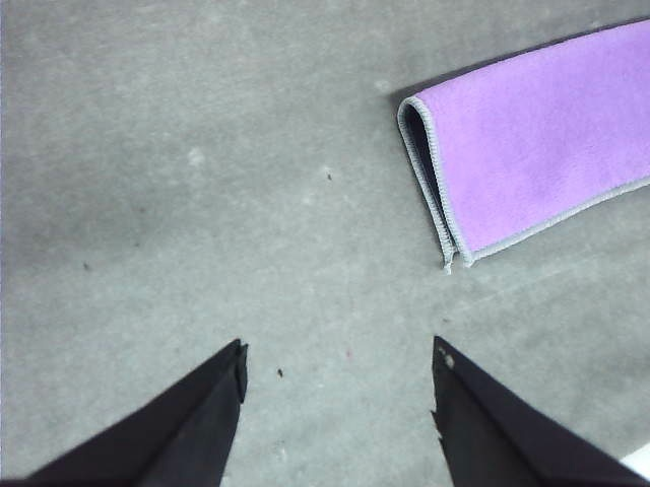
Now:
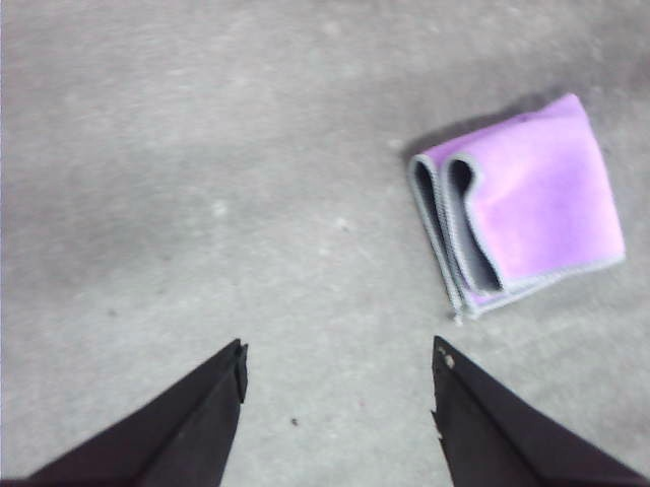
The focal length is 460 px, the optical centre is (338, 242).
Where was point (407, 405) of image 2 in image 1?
[395, 354]
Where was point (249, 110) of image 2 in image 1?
[223, 49]
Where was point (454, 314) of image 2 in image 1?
[444, 262]
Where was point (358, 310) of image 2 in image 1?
[343, 261]
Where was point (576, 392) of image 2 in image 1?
[566, 338]
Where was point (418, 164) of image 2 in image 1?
[408, 107]
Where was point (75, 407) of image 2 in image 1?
[56, 361]
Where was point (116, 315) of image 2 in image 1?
[91, 269]
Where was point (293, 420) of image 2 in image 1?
[278, 371]
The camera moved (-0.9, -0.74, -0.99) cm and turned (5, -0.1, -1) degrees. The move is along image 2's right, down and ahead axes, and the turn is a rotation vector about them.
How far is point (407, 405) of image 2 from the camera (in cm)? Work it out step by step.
Match in image 1: (395, 354)
Lens distortion: small
Corrected for the turn = (395, 354) rotated by (-5, 0.1, 1) degrees = (395, 399)
Parallax in x = 395 − 407 = -12 px
Pixels from centre = 395 − 338 = 57 px
Depth = (focal length × move right − pixels from centre × move ahead) ÷ parallax = (460 × (-0.9) − 57 × (-0.99)) ÷ (-12) = (-414 − (-56.43)) ÷ (-12) = -357.57 ÷ (-12) = 29.8 cm
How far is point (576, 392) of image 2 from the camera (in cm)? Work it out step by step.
Match in image 1: (566, 338)
Lens distortion: small
Corrected for the turn = (566, 338) rotated by (-5, 0.1, 1) degrees = (570, 385)
Parallax in y = 385 − 392 = -7 px, too small to triangulate
Estimated depth ≈ 33.2 cm
